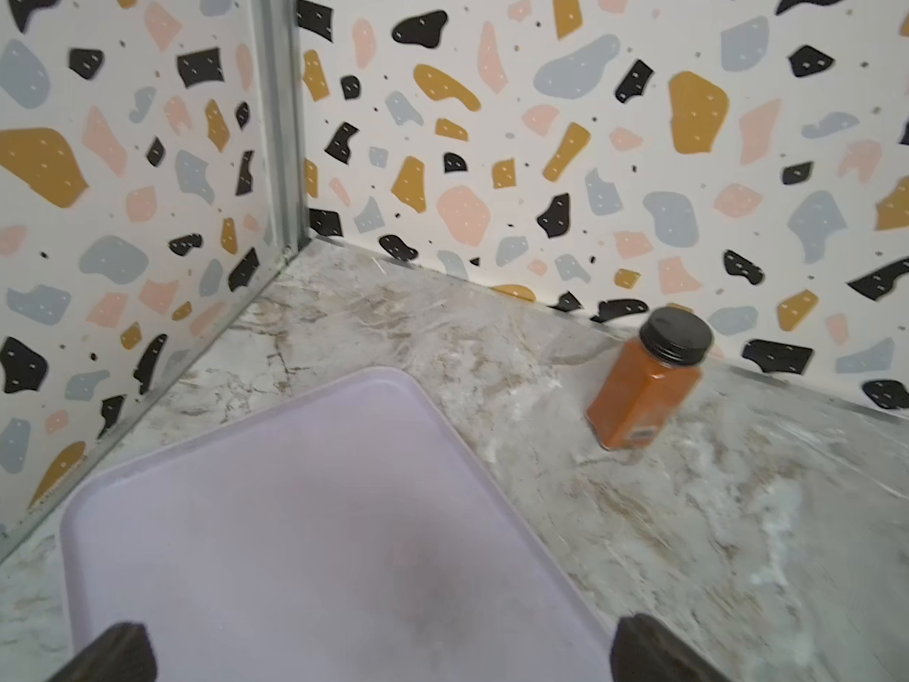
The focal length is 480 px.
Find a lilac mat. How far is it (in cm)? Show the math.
Position in the image: (322, 555)
Edges: (64, 574), (562, 574)
Apparent size = 562 − 64 = 498 px
Physical size ≈ 30.6 cm
Distance from the camera = focal length × physical size / apparent size = 480 × 30.6 / 498 = 29.5 cm
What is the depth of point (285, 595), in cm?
28.5
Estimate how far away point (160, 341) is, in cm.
42.1
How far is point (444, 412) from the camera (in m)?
0.386
